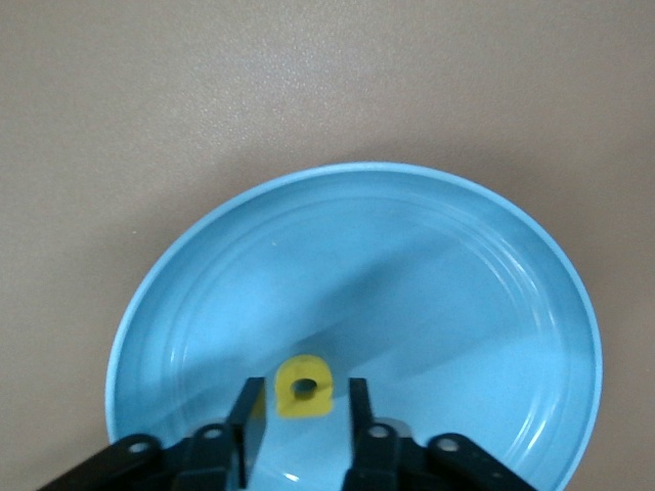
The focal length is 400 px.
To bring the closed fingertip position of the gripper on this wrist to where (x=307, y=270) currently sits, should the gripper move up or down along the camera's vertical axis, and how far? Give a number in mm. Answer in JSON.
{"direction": "up", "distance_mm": 54}

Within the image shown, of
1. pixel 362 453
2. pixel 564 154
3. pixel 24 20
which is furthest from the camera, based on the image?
pixel 564 154

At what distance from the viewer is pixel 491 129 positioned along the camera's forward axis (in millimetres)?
160

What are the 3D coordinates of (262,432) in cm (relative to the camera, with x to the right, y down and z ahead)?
(-2.7, 7.1, 15.4)

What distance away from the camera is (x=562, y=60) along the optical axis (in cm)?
15.5

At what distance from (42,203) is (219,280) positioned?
7.5 cm

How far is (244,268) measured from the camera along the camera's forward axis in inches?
6.23

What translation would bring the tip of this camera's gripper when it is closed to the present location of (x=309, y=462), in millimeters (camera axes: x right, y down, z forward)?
(1, 36, 17)

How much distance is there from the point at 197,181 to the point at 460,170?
0.348 ft

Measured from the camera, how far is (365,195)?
15.0 centimetres

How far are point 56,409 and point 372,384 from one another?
0.457 feet

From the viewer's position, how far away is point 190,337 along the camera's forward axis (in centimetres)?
16.1

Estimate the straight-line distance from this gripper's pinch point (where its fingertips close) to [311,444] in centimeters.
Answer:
3.0

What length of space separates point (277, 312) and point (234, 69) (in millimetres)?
96

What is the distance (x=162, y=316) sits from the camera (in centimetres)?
15.1

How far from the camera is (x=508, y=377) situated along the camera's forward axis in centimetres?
17.7

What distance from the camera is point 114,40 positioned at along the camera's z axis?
14.2 centimetres

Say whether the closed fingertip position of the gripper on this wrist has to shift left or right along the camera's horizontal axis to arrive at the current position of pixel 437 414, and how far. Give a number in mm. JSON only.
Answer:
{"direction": "right", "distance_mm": 59}

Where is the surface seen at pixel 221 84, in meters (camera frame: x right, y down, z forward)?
(-0.041, -0.062, 0.148)

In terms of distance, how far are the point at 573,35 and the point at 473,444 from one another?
155 millimetres

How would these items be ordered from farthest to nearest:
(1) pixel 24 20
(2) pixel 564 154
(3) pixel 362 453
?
(2) pixel 564 154
(1) pixel 24 20
(3) pixel 362 453

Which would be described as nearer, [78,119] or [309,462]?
[78,119]

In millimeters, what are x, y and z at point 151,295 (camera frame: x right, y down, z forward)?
(-64, 16, 143)

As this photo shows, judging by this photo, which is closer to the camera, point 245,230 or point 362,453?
point 362,453

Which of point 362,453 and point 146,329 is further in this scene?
point 146,329

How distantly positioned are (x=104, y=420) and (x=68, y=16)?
0.16 m

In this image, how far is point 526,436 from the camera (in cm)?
17.8
